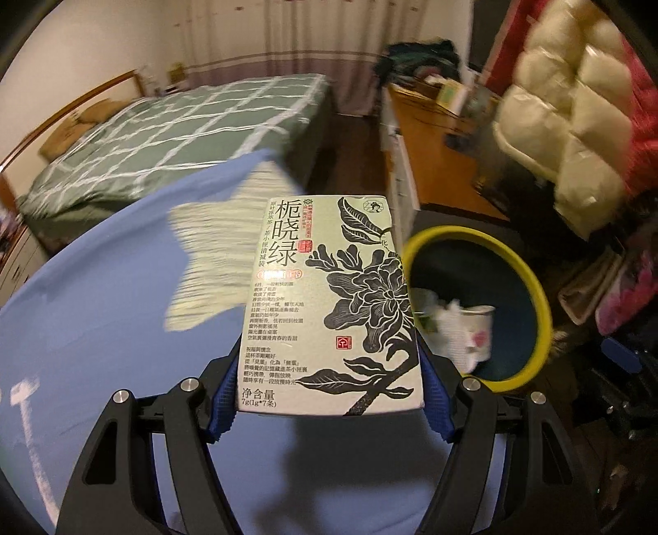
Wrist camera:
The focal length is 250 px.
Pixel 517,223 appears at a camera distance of 16.3 inches.
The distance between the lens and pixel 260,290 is 4.3 inches.
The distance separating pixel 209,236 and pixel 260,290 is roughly 6.7 inches.
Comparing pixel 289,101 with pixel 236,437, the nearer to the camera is pixel 236,437.
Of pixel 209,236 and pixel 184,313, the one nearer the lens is pixel 184,313.
